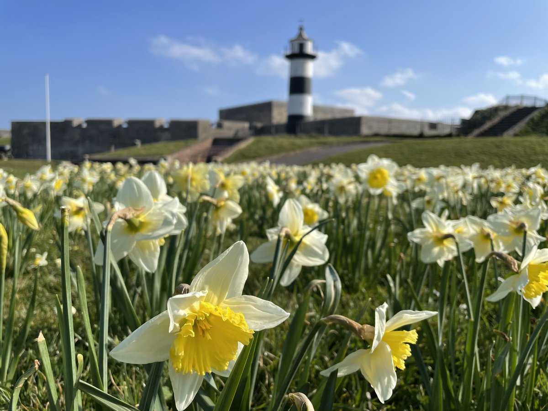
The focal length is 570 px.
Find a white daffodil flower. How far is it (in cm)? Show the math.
Pixel: (383, 350)
Endpoints: (364, 376), (415, 311)
Size in pixels = √((415 − 364)² + (376 − 311)²) = 83 px
Physical size ≈ 5.8 cm
Distance = focal length × physical size / size in pixels = 570 × 5.8 / 83 = 39.8 cm
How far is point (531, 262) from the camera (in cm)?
41.2
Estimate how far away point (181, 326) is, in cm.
39.3
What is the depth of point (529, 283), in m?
0.41
